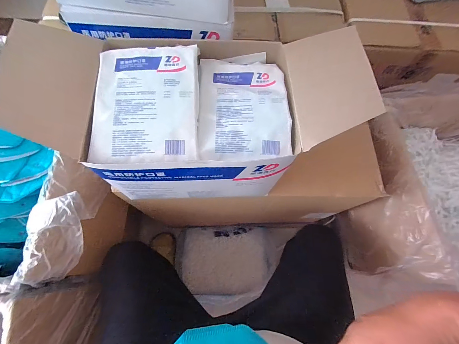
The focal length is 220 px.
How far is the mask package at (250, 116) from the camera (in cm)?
31.7
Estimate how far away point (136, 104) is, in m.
0.278
